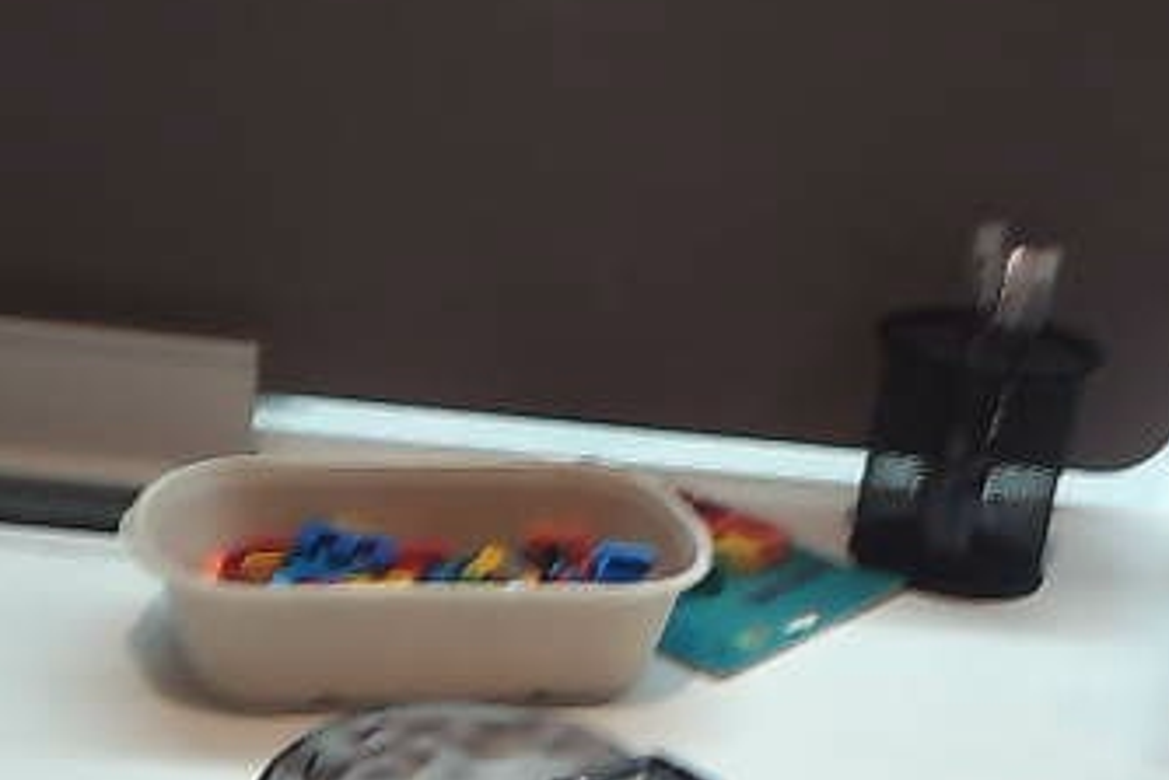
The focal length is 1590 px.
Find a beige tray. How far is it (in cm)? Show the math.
Position in the image: (264, 645)
Edge pixels: (159, 580), (698, 580)
Size in the image = 698 - 159 = 539 px
Physical size: about 16.6 cm
Distance from the camera = focal length * physical size / size in the image = 1590 * 16.6 / 539 = 49.0 cm
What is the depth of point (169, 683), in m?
0.51
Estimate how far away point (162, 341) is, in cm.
67.2
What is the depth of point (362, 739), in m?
0.31
